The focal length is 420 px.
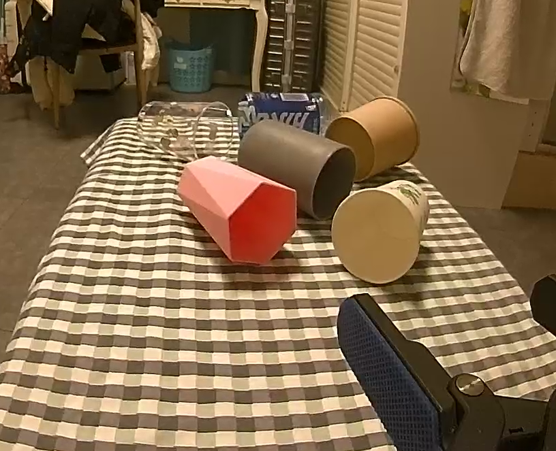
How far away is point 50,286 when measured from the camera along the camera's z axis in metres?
0.263

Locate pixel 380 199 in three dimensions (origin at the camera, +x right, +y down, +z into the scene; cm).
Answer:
(7.6, -1.7, 30.1)

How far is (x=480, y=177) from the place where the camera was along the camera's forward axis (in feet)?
5.074

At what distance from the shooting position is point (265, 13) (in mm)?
2155

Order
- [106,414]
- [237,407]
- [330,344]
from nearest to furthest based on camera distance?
[106,414] → [237,407] → [330,344]

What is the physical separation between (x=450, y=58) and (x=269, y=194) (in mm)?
1283

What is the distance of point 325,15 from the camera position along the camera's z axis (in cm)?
242.3

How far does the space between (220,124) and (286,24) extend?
1925 millimetres

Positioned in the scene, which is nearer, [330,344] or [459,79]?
[330,344]

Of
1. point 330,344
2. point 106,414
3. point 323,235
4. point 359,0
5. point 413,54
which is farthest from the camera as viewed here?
point 359,0

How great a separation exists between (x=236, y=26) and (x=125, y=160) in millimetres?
2321

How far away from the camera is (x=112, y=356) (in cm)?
22.7

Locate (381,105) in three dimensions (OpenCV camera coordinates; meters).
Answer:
(0.126, -0.133, 0.467)

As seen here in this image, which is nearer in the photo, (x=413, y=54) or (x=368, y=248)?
(x=368, y=248)

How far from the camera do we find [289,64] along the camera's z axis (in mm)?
2337

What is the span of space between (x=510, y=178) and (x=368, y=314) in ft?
5.784

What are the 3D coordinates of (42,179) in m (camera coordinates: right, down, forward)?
(-0.871, -0.163, 1.381)

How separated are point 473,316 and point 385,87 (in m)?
1.392

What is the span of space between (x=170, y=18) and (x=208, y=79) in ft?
1.633

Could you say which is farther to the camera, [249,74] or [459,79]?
[249,74]

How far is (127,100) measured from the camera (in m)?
2.259

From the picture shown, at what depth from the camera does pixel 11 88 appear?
2.249 m

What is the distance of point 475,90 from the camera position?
135.6 centimetres
